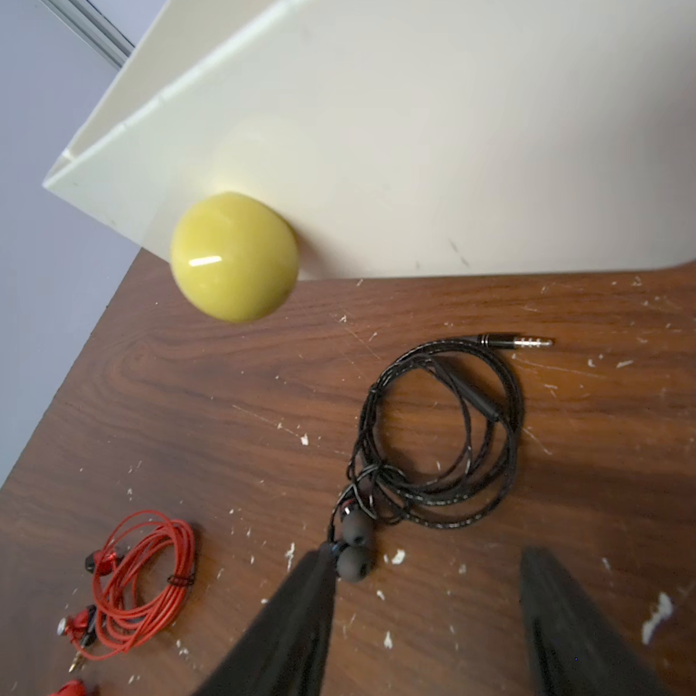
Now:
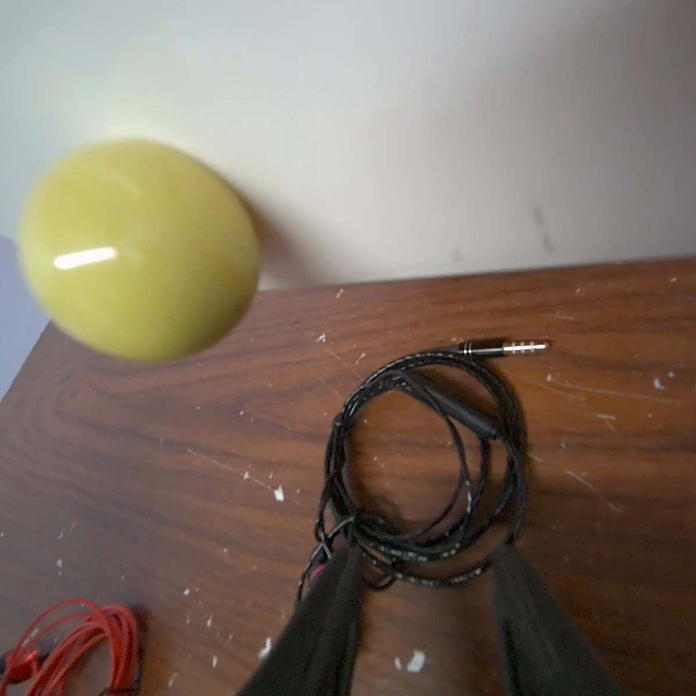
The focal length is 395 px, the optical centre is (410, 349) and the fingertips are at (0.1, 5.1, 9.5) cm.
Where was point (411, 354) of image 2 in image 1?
[435, 340]
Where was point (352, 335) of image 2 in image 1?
[367, 317]
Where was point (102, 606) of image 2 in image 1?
[170, 518]
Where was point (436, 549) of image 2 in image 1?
[441, 496]
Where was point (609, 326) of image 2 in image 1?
[562, 317]
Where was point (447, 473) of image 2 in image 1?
[442, 427]
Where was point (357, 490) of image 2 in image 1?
[383, 444]
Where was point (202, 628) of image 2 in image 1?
[243, 537]
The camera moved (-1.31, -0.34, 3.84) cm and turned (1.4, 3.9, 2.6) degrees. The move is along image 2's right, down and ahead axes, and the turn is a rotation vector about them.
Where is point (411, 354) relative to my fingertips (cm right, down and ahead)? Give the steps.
In image 1: (435, 340)
Lens distortion: small
Without the rotation = (435, 340) rotated by (-1.4, -3.9, -2.6) degrees = (408, 349)
Shift in y = 349 - 354 = -5 px, too small to triangulate
Depth ≈ 15.3 cm
Right of the camera = (x - centre x) * depth / focal length = (411 - 410) * 15.3 / 395 = 0.0 cm
Down from the camera = (y - centre y) * depth / focal length = (354 - 349) * 15.3 / 395 = 0.2 cm
From the fingertips = (right, down, depth) - fingertips = (0.0, 0.2, 15.3) - (0.1, 5.1, 9.5) = (-0.1, -4.9, 5.8) cm
Would closing now pinch that exact spot? no
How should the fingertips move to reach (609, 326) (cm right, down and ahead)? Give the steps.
In image 1: (562, 317)
Lens distortion: small
Without the rotation = (562, 317) rotated by (-1.4, -3.9, -2.6) degrees = (530, 321)
Shift in x = 530 - 609 = -79 px
Pixels from centre = 530 - 410 = 120 px
Depth = (focal length * move right - pixels from centre * move ahead) / shift = (395 * (-1.31) - 120 * 3.84) / (-79) = (-517.45 - 460.8) / (-79) = -978.25 / (-79) = 12.4 cm
Right of the camera = (x - centre x) * depth / focal length = (609 - 410) * 12.4 / 395 = 6.2 cm
Down from the camera = (y - centre y) * depth / focal length = (326 - 349) * 12.4 / 395 = -0.7 cm
From the fingertips = (right, down, depth) - fingertips = (6.2, -0.7, 12.4) - (0.1, 5.1, 9.5) = (6.1, -5.8, 2.9) cm
Would closing now pinch that exact spot? no
